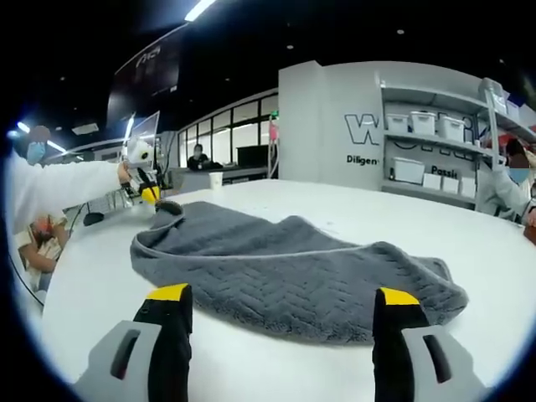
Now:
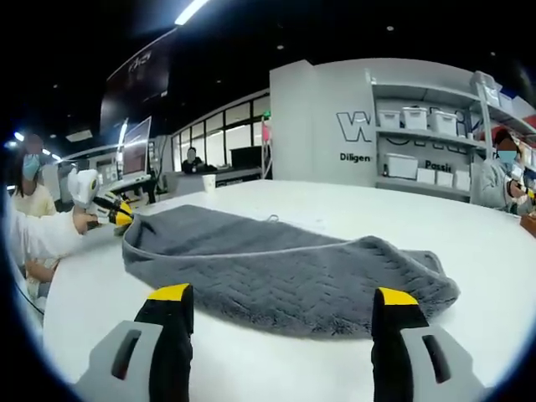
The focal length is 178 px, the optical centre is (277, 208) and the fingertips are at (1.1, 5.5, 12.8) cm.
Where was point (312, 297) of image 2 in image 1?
[327, 303]
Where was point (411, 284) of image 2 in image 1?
[422, 291]
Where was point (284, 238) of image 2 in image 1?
[296, 240]
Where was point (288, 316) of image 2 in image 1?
[304, 323]
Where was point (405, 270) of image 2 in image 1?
[417, 278]
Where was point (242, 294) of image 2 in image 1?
[255, 299]
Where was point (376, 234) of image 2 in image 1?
[387, 240]
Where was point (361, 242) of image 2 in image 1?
[373, 248]
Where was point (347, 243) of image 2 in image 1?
[359, 248]
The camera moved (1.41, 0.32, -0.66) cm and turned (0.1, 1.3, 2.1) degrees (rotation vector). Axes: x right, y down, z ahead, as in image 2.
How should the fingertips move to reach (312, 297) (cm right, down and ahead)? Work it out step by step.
Match in image 1: (327, 303)
Lens distortion: too large to triangulate
Depth by eye ~ 16.3 cm
Right of the camera ~ 3.6 cm
Down from the camera ~ 9.1 cm
Offset = (right, down, depth) - fingertips = (3.6, 9.1, 16.3) - (1.1, 5.5, 12.8) = (2.5, 3.6, 3.5) cm
Between the fingers? no
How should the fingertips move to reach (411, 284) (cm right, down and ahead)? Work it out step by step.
Match in image 1: (422, 291)
Lens distortion: too large to triangulate
Depth by eye ~ 14.1 cm
Right of the camera ~ 14.8 cm
Down from the camera ~ 8.3 cm
Offset = (right, down, depth) - fingertips = (14.8, 8.3, 14.1) - (1.1, 5.5, 12.8) = (13.7, 2.8, 1.3) cm
Between the fingers? no
